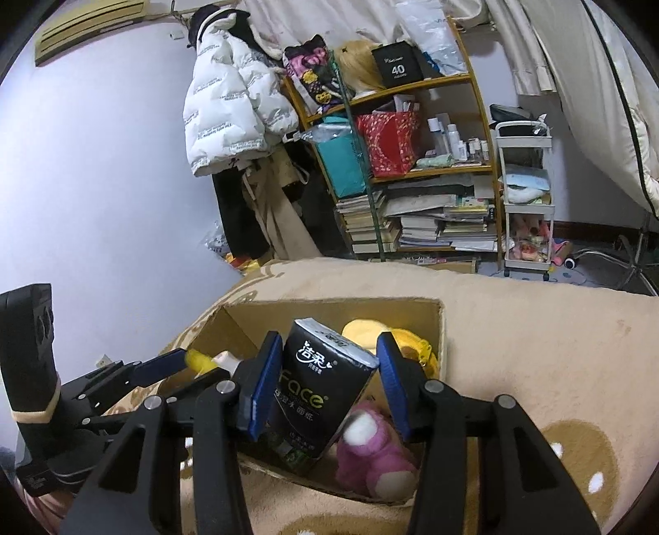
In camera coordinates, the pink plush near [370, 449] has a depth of 11.3 cm.
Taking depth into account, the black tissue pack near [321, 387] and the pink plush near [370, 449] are 5.4 cm apart.
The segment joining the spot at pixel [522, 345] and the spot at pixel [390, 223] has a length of 87.5 cm.
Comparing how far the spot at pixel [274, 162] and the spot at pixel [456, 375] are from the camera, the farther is the spot at pixel [274, 162].
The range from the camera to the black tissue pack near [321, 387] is 10.3 cm.
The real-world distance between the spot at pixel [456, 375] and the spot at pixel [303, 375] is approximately 20.2 cm.
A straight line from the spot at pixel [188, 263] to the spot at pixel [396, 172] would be 105.4 cm long.
